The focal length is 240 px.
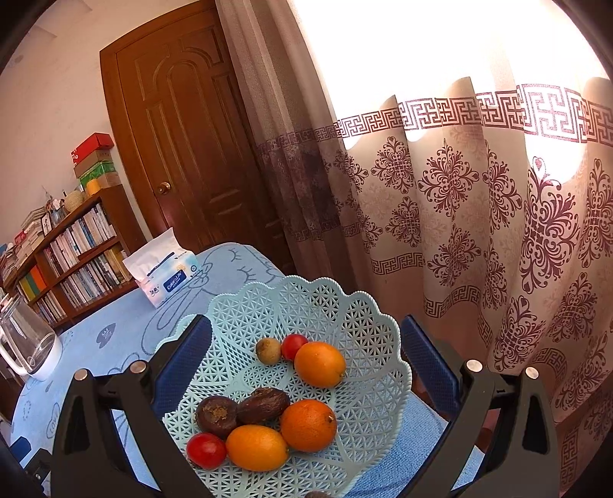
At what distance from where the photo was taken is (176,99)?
97.2 cm

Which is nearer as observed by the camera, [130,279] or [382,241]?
[382,241]

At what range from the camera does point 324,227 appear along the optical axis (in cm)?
96.9

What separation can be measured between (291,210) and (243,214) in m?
0.455

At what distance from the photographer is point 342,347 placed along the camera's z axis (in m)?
0.192

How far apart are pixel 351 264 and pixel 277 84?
800mm

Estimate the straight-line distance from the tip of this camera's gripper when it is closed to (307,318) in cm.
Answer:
10.0

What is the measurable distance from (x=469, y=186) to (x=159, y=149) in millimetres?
1401

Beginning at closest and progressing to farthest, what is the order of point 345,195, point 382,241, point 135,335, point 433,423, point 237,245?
point 433,423
point 135,335
point 237,245
point 382,241
point 345,195

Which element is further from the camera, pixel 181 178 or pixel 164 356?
pixel 181 178

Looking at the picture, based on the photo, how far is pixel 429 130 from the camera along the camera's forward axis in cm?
29.6

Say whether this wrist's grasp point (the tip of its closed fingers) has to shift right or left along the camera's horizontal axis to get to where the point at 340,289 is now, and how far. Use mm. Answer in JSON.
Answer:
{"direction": "right", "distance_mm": 31}

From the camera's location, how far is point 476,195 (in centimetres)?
34.7

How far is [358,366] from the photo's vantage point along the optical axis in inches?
6.71

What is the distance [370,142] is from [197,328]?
550mm

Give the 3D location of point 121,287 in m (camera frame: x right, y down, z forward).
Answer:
(-1.068, 0.216, 1.060)

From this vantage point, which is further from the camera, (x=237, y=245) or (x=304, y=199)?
(x=304, y=199)

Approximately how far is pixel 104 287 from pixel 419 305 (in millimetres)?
1646

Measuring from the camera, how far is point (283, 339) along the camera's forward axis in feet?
0.746

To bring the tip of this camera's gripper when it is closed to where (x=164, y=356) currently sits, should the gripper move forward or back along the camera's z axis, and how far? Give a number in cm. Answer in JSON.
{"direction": "back", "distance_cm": 5.6}

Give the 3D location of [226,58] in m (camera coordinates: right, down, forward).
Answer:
(-0.444, -1.093, 0.952)

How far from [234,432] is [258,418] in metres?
0.021

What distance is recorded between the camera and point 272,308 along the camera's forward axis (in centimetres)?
23.8

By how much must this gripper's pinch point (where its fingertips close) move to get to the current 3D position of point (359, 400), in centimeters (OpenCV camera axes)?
(4.0, 7.3, 1.6)

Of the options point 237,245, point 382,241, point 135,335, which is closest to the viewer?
point 135,335

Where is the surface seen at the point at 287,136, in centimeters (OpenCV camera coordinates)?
(-6.2, -42.7, 80.8)

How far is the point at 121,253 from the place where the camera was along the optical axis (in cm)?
101.0
